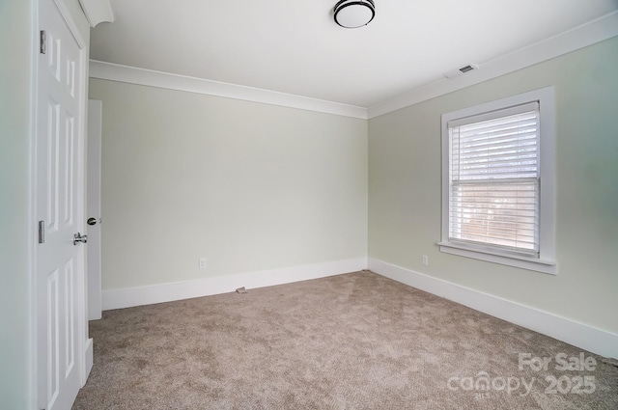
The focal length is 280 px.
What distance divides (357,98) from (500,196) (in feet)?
7.15

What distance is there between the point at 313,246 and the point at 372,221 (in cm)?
104

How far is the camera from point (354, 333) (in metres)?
2.48

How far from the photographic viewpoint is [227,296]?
10.9 ft

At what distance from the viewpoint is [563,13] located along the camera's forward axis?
2.06 meters

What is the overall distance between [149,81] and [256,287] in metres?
2.66

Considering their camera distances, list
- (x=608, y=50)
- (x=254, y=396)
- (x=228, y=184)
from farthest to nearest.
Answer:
(x=228, y=184), (x=608, y=50), (x=254, y=396)

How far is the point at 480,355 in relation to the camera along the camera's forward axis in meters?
2.14

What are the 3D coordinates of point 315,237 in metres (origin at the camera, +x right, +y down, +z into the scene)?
(0.09, 0.47, 4.10)

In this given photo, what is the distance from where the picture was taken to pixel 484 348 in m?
2.23

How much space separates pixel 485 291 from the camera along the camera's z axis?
292cm

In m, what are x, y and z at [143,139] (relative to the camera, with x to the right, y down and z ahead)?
(-1.78, -0.71, 3.06)

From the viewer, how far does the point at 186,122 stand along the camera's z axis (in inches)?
128

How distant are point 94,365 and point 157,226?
147 centimetres

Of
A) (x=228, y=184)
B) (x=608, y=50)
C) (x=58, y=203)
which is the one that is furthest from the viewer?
(x=228, y=184)

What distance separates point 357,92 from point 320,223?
6.07ft

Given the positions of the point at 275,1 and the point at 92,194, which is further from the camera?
the point at 92,194

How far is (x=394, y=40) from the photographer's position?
7.98 ft

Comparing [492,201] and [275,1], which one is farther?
[492,201]

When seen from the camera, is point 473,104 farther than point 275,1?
Yes

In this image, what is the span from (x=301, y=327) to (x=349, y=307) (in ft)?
2.19

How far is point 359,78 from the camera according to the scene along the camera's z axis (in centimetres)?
325

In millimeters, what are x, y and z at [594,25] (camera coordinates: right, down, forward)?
(2177, -1370, 2170)
